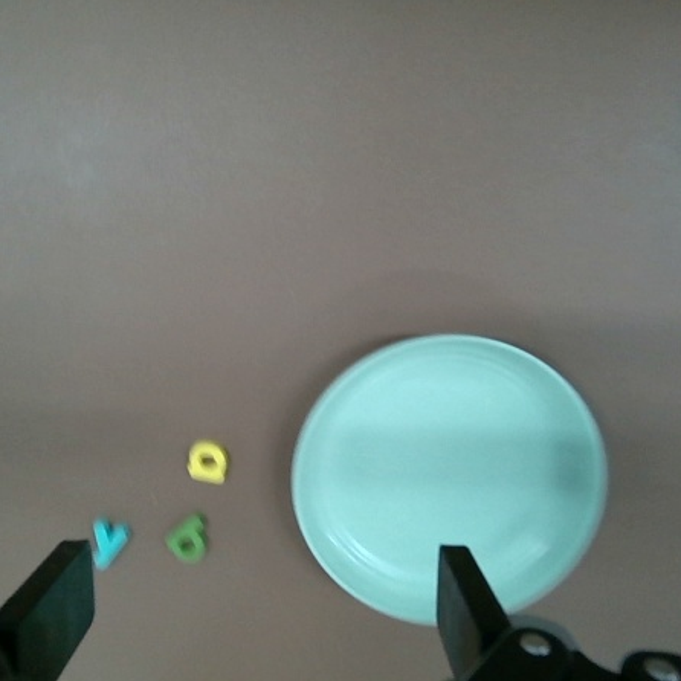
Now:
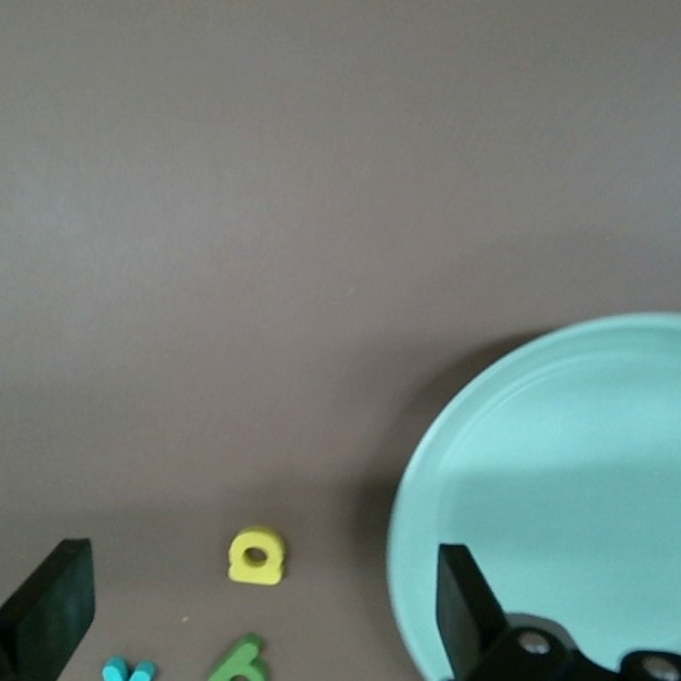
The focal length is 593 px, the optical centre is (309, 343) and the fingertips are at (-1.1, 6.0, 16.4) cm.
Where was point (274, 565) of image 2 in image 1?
[219, 469]
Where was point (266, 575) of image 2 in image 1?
[213, 474]
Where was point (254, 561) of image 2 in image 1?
[207, 466]
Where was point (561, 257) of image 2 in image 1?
[430, 287]
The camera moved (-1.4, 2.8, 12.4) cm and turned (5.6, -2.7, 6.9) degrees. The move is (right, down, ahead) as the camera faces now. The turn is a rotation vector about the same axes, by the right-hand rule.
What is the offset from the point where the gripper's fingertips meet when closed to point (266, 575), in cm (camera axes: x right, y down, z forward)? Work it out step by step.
In image 1: (213, 474)
Lens distortion: small
Without the rotation = (213, 474) rotated by (-5.6, 2.7, -6.9) degrees = (259, 544)
Disparity in y = 544 - 575 = -31 px
Pixels from centre = 544 - 343 = 201 px
Depth = (focal length * move down - pixels from centre * move ahead) / disparity = (593 * 2.8 - 201 * 12.4) / (-31) = (1660.4 - 2492.4) / (-31) = -832 / (-31) = 26.8 cm
Right of the camera = (x - centre x) * depth / focal length = (266 - 309) * 26.8 / 593 = -1.9 cm
Down from the camera = (y - centre y) * depth / focal length = (575 - 343) * 26.8 / 593 = 10.5 cm
Offset = (right, down, depth) - fingertips = (-1.9, 10.5, 26.8) - (-1.1, 6.0, 16.4) = (-0.8, 4.5, 10.4) cm
Between the fingers? no
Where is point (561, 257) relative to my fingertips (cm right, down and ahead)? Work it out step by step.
In image 1: (430, 287)
Lens distortion: small
Without the rotation = (430, 287) rotated by (-5.6, 2.7, -6.9) degrees = (454, 329)
Disparity in x = 454 - 561 = -107 px
Pixels from centre = 454 - 309 = 145 px
Depth = (focal length * move right - pixels from centre * move ahead) / disparity = (593 * (-1.4) - 145 * 12.4) / (-107) = (-830.2 - 1798) / (-107) = -2628.2 / (-107) = 24.6 cm
Right of the camera = (x - centre x) * depth / focal length = (561 - 309) * 24.6 / 593 = 10.5 cm
Down from the camera = (y - centre y) * depth / focal length = (257 - 343) * 24.6 / 593 = -3.6 cm
Offset = (right, down, depth) - fingertips = (10.5, -3.6, 24.6) - (-1.1, 6.0, 16.4) = (11.6, -9.6, 8.2) cm
Between the fingers? no
